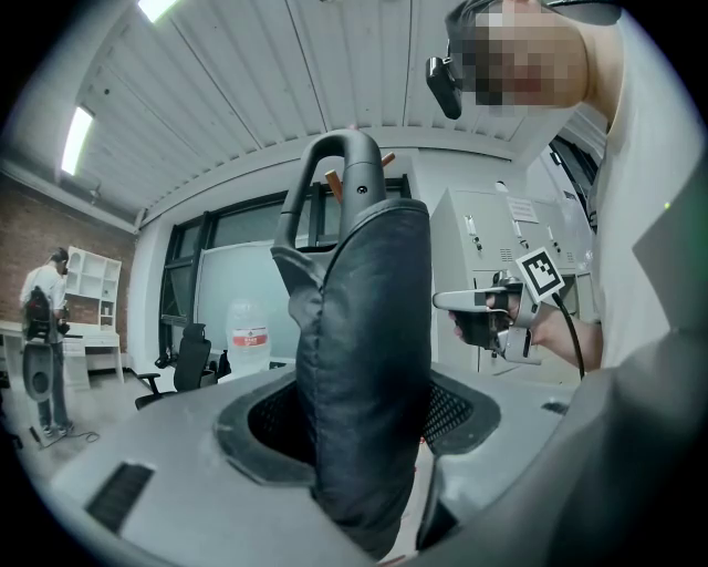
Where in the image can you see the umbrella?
[371, 354]

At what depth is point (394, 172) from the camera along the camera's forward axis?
5.001 feet

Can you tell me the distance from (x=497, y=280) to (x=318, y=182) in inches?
73.81

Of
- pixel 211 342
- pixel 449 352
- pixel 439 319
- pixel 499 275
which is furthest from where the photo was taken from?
pixel 211 342

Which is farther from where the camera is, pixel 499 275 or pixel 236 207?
pixel 236 207

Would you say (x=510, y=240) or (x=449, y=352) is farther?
(x=449, y=352)

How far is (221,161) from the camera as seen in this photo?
1.38 m

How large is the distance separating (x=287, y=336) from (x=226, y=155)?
6.940 ft

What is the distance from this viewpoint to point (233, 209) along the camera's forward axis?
72.37 inches

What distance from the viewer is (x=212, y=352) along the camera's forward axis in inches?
60.60

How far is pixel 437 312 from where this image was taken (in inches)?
40.68

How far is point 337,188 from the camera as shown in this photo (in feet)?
0.80

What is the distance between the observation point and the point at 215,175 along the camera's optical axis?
1.45 metres

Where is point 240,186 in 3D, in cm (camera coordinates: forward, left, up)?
(155.8, 134.0, 110.8)

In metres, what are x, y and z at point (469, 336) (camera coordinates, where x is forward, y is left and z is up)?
(0.236, -0.185, -0.089)

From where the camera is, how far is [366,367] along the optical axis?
2.60 inches

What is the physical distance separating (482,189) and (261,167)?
6.380ft

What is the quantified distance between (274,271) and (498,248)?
1.80 m
